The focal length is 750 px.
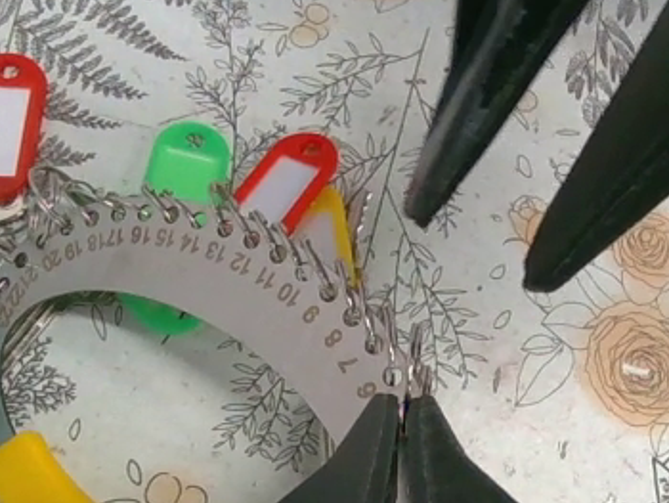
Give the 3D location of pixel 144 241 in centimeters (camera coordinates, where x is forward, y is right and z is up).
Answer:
(17.1, -4.2, 0.2)

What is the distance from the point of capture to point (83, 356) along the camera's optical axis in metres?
0.207

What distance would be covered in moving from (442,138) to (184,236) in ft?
0.230

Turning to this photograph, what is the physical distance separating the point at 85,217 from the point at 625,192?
0.123 m

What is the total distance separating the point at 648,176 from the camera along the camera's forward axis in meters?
0.109

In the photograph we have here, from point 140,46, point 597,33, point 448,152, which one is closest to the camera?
point 448,152

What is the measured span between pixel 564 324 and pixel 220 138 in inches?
4.66

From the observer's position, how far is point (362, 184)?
0.769 feet

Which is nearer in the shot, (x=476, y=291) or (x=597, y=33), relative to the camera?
(x=476, y=291)

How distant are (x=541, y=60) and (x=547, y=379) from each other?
0.132m

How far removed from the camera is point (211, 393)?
0.676 feet

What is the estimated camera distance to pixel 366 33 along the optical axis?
0.256 metres

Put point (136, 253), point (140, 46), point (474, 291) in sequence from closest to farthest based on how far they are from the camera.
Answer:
point (136, 253) < point (474, 291) < point (140, 46)

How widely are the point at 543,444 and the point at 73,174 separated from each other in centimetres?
15.7

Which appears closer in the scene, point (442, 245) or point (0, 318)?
point (0, 318)

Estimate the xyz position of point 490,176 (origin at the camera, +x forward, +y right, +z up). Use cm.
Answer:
(24.0, 5.1, 2.4)

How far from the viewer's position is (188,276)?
0.542 feet

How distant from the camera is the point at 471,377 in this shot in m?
0.214

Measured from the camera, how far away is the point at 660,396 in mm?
217

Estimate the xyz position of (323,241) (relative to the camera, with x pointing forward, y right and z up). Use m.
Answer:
(0.216, -0.003, 0.002)

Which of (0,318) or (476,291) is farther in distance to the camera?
(476,291)

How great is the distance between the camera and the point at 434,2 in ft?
0.866

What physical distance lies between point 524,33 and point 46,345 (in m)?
0.157
